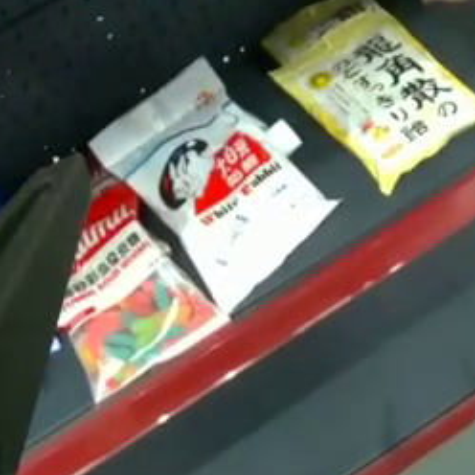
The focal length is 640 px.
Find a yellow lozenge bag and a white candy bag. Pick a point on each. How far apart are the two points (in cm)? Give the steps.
Yellow lozenge bag: pixel (368, 81), depth ≈ 61.6 cm
White candy bag: pixel (188, 150), depth ≈ 59.5 cm
Gap across the image ≈ 18.5 cm
Depth gap = 61.6 − 59.5 = 2.1 cm
Straight-line distance = √(gap across the image² + depth gap²) = √(18.5² + 2.1²) = 18.6 cm
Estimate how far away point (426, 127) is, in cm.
58.1
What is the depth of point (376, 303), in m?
0.943
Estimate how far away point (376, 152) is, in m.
0.576
